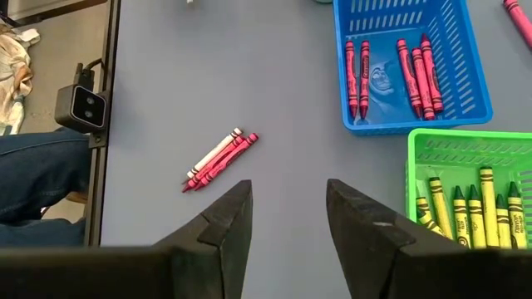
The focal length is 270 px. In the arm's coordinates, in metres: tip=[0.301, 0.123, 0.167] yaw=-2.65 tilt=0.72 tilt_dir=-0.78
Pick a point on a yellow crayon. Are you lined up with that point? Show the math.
Yellow crayon: at (436, 189)
Spot straight below the gripper: (319, 221)
Error right in the picture ≈ 0.107 m
Error up in the picture ≈ 0.024 m
Picture right, in the arm's axes = (cos(yaw), sin(yaw)) = (cos(-2.65), sin(-2.65)) = (-0.882, -0.472)
Picture up, in the arm's axes = (-sin(yaw), cos(yaw)) = (0.472, -0.882)
Move = error right * picture right + error up * picture up = 0.107 * (-0.882, -0.472) + 0.024 * (0.472, -0.882) = (-0.083, -0.072) m
New position = tip + move = (0.301, 0.123) + (-0.083, -0.072) = (0.218, 0.051) m
Length of the move = sqrt((-0.083)^2 + (-0.072)^2) = 0.110 m
Lined up (within 0.02 m)? 0.110 >= 0.02, so no
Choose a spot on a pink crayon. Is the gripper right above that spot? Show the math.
Pink crayon: at (222, 165)
Spot straight below the gripper: (319, 221)
Error right in the picture ≈ -0.100 m
Error up in the picture ≈ 0.059 m
Picture right, in the arm's axes = (cos(yaw), sin(yaw)) = (cos(-2.65), sin(-2.65)) = (-0.882, -0.472)
Picture up, in the arm's axes = (-sin(yaw), cos(yaw)) = (0.472, -0.882)
Move = error right * picture right + error up * picture up = -0.100 * (-0.882, -0.472) + 0.059 * (0.472, -0.882) = (0.116, -0.005) m
New position = tip + move = (0.301, 0.123) + (0.116, -0.005) = (0.417, 0.118) m
Length of the move = sqrt(0.116^2 + (-0.005)^2) = 0.116 m
Lined up (within 0.02 m)? 0.116 >= 0.02, so no
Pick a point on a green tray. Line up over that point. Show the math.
Green tray: at (450, 153)
Spot straight below the gripper: (319, 221)
Error right in the picture ≈ 0.117 m
Error up in the picture ≈ 0.053 m
Picture right, in the arm's axes = (cos(yaw), sin(yaw)) = (cos(-2.65), sin(-2.65)) = (-0.882, -0.472)
Picture up, in the arm's axes = (-sin(yaw), cos(yaw)) = (0.472, -0.882)
Move = error right * picture right + error up * picture up = 0.117 * (-0.882, -0.472) + 0.053 * (0.472, -0.882) = (-0.078, -0.102) m
New position = tip + move = (0.301, 0.123) + (-0.078, -0.102) = (0.223, 0.021) m
Length of the move = sqrt((-0.078)^2 + (-0.102)^2) = 0.128 m
Lined up before moving (within 0.02 m)? 0.128 >= 0.02, so no
